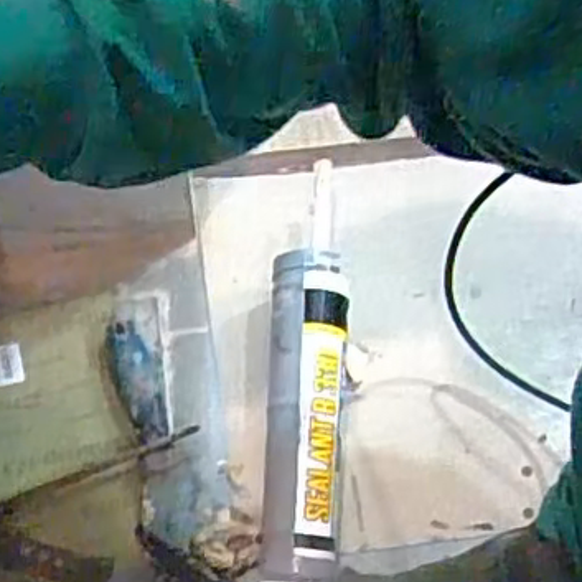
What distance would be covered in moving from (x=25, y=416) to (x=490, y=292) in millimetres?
367

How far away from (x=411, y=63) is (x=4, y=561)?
1.429ft

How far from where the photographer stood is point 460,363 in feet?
2.38

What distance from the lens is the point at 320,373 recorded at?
65.5cm

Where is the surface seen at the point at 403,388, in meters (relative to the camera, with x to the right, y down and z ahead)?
(0.083, 0.073, 0.714)

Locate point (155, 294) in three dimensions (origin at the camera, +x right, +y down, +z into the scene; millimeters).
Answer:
(-104, 4, 743)

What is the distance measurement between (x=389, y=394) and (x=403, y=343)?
1.72 inches

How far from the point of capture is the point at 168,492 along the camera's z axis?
67.0 centimetres

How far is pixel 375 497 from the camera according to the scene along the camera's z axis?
678 mm

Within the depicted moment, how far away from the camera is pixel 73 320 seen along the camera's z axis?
0.73 meters

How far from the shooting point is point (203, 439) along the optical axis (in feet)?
2.27

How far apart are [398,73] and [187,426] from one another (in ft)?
1.18

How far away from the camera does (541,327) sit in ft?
2.44

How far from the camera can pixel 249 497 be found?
677mm

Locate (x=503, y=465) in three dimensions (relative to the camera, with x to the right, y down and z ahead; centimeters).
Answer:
(15.4, 12.7, 69.0)

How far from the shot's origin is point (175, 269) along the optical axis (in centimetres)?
75.2

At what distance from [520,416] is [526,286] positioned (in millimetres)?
106

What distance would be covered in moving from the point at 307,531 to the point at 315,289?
17.0cm
